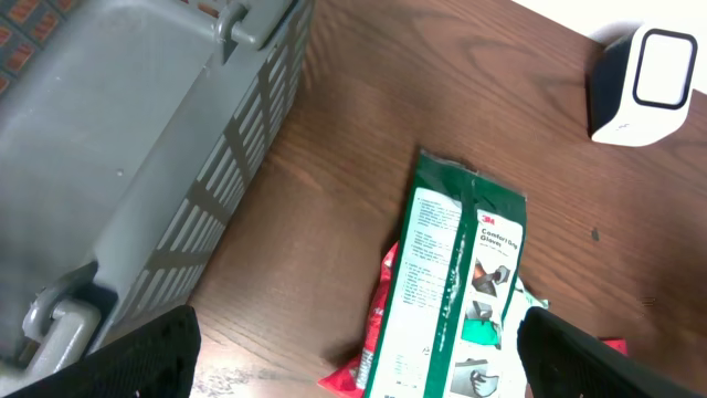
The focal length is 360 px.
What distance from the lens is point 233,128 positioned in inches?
7.80

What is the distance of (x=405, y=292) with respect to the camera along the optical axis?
1.105 ft

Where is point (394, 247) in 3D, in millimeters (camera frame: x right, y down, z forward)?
(41, 50, 380)

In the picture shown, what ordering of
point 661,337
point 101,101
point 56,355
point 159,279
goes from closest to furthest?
1. point 56,355
2. point 159,279
3. point 101,101
4. point 661,337

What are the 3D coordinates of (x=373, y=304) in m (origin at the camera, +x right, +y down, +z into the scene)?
(0.018, 0.108, 0.370)

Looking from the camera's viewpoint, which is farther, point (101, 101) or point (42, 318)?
point (101, 101)

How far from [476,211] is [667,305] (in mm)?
287

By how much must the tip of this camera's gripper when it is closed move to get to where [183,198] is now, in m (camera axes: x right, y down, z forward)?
(-0.082, -0.034, 0.078)

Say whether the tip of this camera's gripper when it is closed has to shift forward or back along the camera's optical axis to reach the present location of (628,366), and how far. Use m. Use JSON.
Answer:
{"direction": "back", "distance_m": 0.032}

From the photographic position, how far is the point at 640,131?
1.418 ft

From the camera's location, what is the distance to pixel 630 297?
1.400 feet

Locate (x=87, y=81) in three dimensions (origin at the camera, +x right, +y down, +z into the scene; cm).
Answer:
(-28.2, -12.4, 37.3)

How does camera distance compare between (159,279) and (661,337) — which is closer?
(159,279)

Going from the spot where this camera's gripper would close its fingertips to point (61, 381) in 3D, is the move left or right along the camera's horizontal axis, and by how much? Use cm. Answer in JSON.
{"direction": "left", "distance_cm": 4.8}

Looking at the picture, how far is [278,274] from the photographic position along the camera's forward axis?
0.370m

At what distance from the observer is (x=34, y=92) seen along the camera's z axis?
36.0cm

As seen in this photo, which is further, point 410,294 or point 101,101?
point 101,101

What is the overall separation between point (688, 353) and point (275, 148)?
1.776 ft

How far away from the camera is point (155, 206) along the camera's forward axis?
0.553 ft

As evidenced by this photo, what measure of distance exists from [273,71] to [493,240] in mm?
270

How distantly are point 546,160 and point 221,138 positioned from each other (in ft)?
1.327

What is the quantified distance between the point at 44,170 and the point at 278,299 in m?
0.262

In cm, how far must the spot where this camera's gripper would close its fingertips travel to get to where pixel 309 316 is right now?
28.8

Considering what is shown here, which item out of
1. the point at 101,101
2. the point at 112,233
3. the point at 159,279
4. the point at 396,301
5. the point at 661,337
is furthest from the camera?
the point at 661,337

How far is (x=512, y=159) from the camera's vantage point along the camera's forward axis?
1.441 ft

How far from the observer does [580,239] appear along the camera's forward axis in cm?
43.2

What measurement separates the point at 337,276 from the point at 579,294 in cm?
28.6
